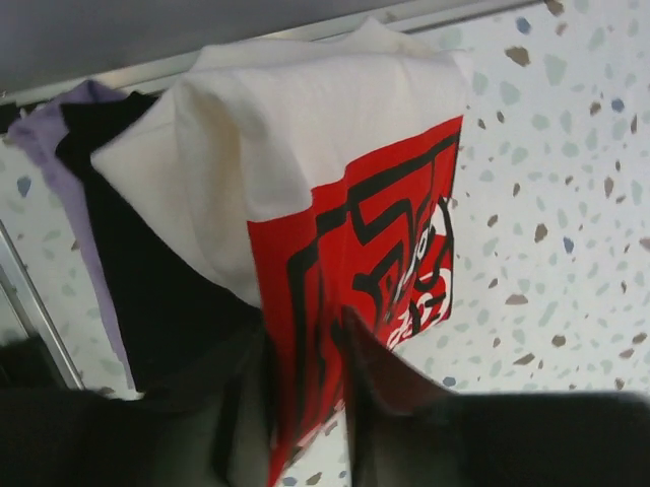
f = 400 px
* **the cloth @ (37, 132) left-right relation to gripper:** left
* **fingertip approach offset of the cloth @ (37, 132) (millimeters):** 165
